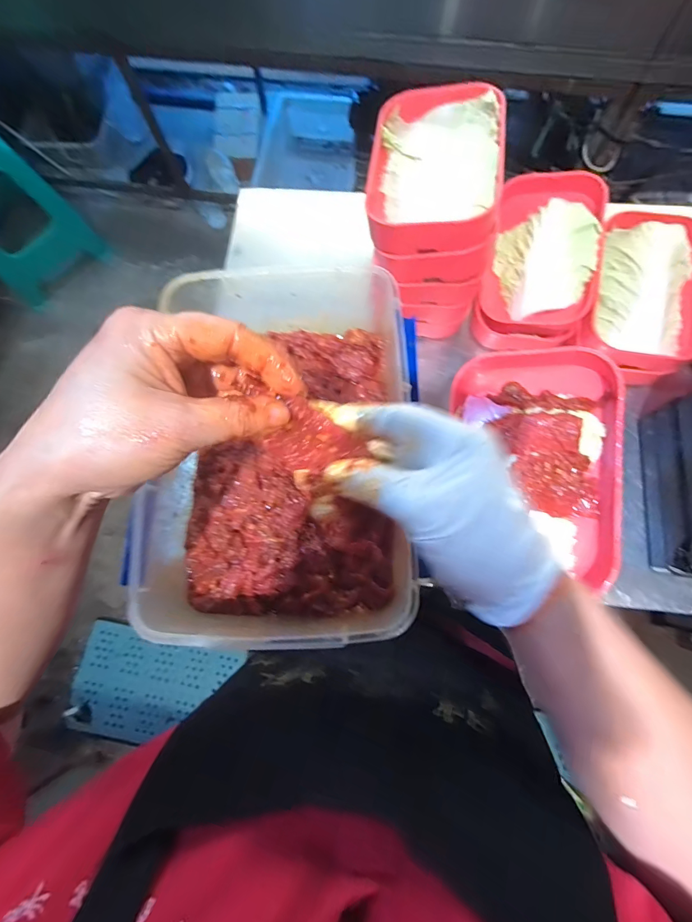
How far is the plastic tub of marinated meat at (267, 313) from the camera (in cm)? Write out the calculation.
Endpoints: (272, 269), (272, 648)
Actual span ≈ 40.6 cm
Span in the image = 648 - 269 = 379 px
Focal length ≈ 390 px
Depth = focal length × actual span / span in the image = 390 × 40.6 / 379 = 41.8 cm
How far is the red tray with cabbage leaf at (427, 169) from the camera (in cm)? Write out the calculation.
Endpoints: (435, 87), (435, 253)
Actual span ≈ 16.5 cm
Span in the image = 253 - 87 = 166 px
Depth = focal length × actual span / span in the image = 390 × 16.5 / 166 = 38.8 cm
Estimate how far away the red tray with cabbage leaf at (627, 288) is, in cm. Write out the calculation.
Endpoints: (634, 211), (634, 385)
Actual span ≈ 20.8 cm
Span in the image = 385 - 211 = 174 px
Depth = focal length × actual span / span in the image = 390 × 20.8 / 174 = 46.6 cm
